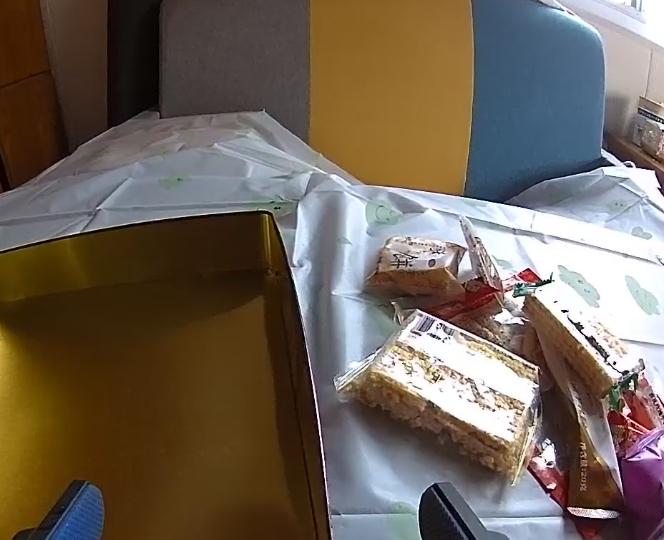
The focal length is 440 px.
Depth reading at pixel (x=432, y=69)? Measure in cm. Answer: About 92.8 cm
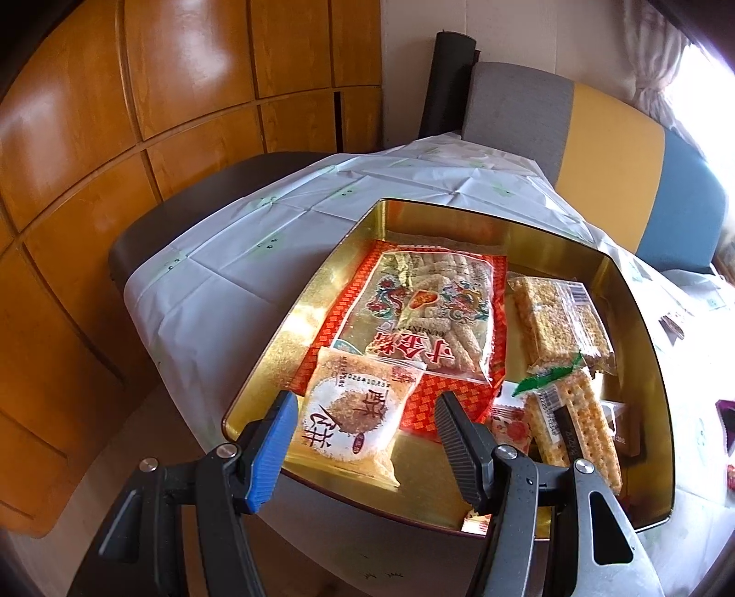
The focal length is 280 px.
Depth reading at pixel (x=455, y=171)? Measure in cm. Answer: About 45.6 cm
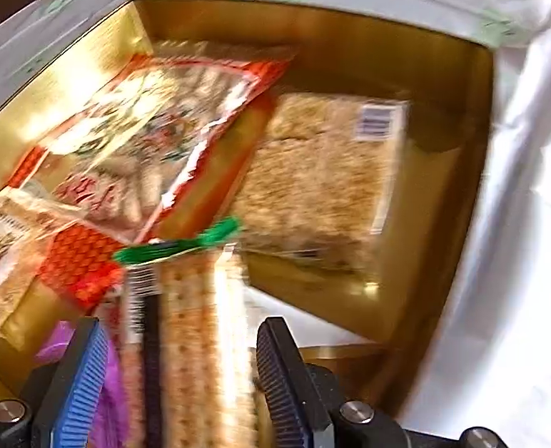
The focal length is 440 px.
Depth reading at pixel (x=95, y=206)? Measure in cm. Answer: About 22.9 cm
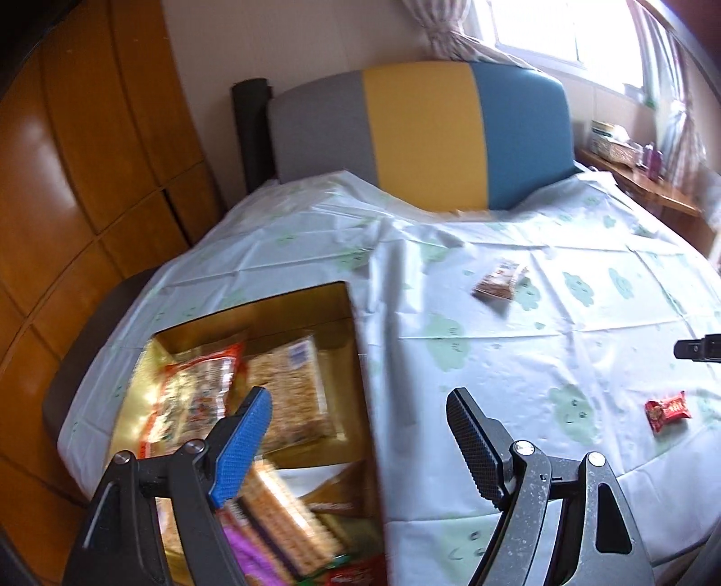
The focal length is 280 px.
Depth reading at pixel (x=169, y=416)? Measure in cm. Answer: About 24.4 cm
